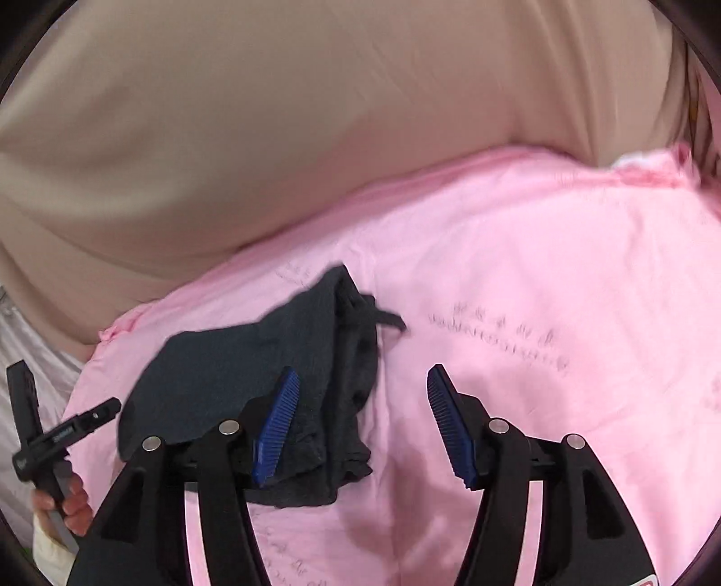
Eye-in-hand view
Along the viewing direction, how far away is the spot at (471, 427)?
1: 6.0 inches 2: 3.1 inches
2
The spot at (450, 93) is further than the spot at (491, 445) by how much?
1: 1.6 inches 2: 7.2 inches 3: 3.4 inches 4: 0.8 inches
2
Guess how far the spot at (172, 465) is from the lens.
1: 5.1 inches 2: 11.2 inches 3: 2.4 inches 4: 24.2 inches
3
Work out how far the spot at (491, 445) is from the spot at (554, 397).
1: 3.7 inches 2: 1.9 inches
1
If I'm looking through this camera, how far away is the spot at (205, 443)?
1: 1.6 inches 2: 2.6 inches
2
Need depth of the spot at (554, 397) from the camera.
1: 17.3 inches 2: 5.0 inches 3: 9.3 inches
2
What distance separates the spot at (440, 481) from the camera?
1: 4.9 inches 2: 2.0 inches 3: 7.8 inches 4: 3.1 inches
1
